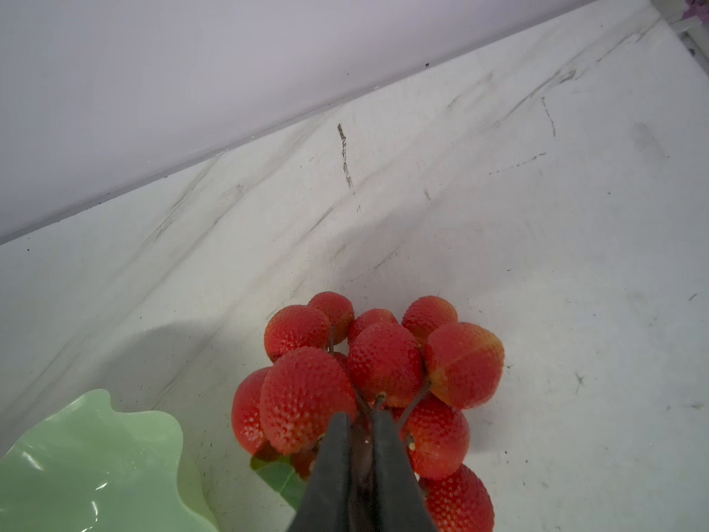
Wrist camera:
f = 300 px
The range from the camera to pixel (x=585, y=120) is 227 mm.
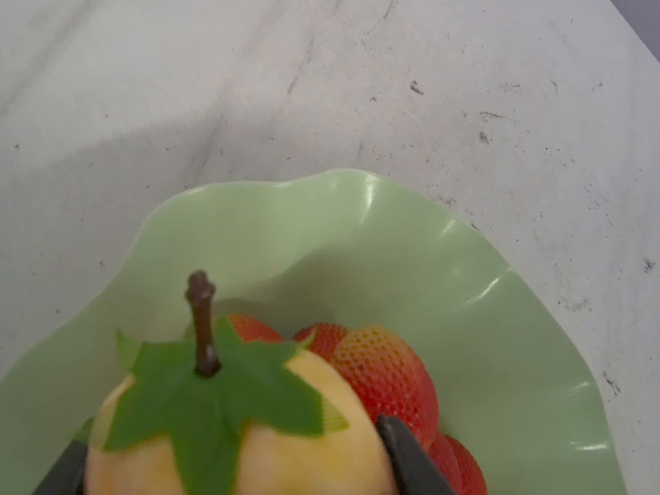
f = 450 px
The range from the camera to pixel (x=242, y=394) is 77 mm.
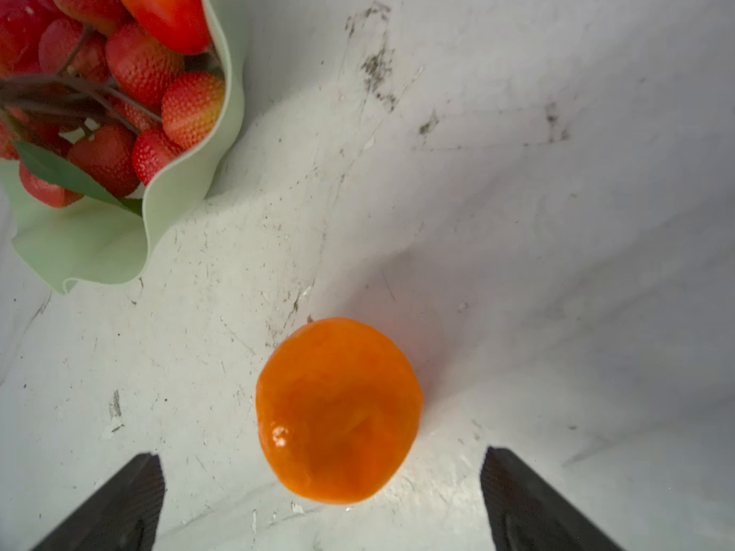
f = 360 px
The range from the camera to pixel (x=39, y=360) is 316 mm.
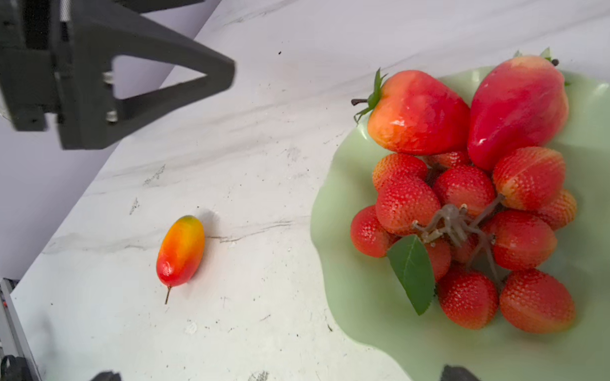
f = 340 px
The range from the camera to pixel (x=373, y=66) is 422 mm.
